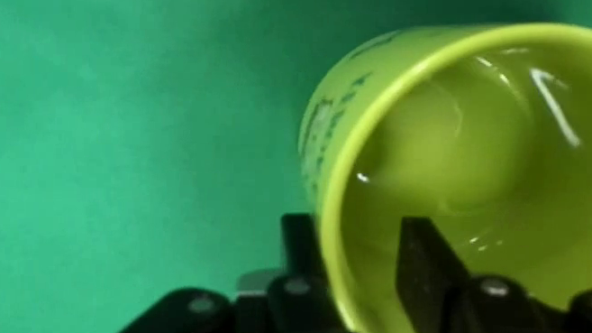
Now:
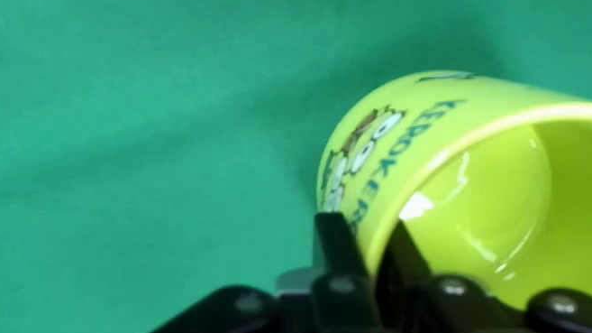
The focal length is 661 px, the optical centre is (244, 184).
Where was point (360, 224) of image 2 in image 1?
moved
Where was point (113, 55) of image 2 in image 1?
out of view
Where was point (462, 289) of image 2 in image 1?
on the gripper
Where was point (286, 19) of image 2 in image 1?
out of view
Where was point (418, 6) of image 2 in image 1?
out of view
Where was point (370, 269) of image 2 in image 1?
on the gripper
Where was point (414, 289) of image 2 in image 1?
on the gripper
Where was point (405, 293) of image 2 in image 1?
on the gripper
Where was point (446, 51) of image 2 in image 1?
out of view
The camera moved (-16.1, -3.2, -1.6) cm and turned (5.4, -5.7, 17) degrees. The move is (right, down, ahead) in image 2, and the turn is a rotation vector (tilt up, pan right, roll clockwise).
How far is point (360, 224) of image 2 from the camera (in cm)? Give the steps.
In image 1: it moved, so can't triangulate
Depth ~ 15.8 cm
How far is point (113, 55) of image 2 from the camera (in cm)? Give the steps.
In image 1: out of view, so can't triangulate
Depth ~ 25.2 cm
